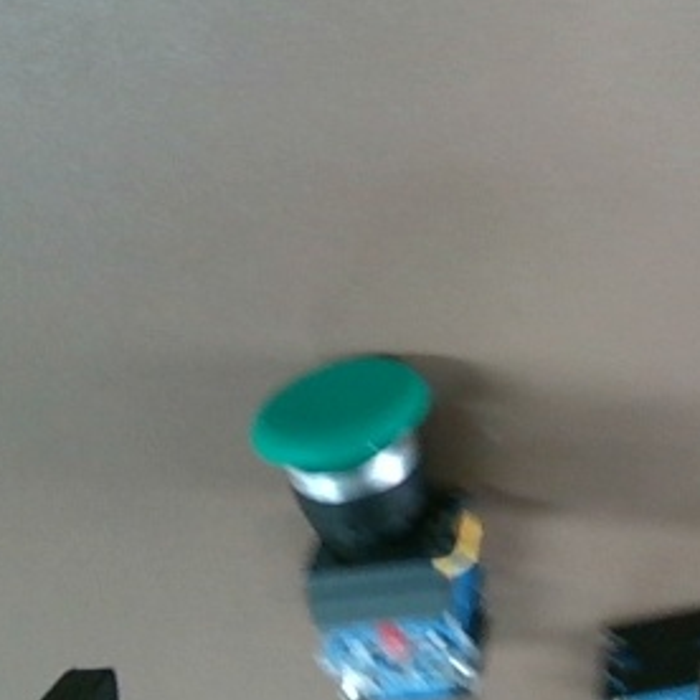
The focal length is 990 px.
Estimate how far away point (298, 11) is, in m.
0.200
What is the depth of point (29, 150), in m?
0.218
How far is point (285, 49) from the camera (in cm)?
20.3
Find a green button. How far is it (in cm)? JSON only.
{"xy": [336, 417], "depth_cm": 21.0}
